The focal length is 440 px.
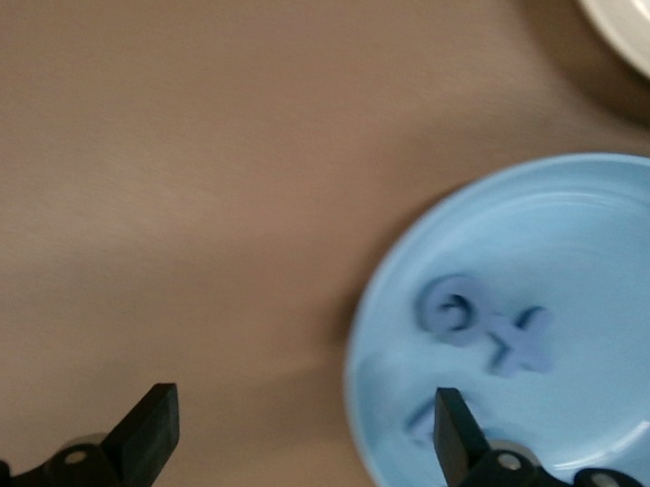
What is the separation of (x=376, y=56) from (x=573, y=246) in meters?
0.125

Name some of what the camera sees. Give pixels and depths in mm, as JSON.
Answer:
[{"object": "blue plate", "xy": [602, 227], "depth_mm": 194}]

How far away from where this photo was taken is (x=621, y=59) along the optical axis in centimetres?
18.6

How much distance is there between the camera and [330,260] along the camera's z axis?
0.210 metres

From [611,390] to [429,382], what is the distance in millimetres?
88

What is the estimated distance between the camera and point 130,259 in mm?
219

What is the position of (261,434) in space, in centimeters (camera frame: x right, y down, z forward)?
(-3.3, 10.0, 22.9)

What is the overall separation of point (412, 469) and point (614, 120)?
18.7 centimetres

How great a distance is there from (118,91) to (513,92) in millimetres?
181

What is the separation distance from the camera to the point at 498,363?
208 millimetres

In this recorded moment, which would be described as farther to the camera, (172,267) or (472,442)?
(172,267)

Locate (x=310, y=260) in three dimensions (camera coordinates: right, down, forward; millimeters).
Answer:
(-7, 8, 211)

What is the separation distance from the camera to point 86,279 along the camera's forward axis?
0.731 ft

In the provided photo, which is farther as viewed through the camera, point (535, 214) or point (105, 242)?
point (105, 242)

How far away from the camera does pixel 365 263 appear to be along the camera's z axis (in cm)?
20.9

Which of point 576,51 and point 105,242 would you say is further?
point 105,242

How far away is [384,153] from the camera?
200 millimetres

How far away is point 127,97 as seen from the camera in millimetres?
206
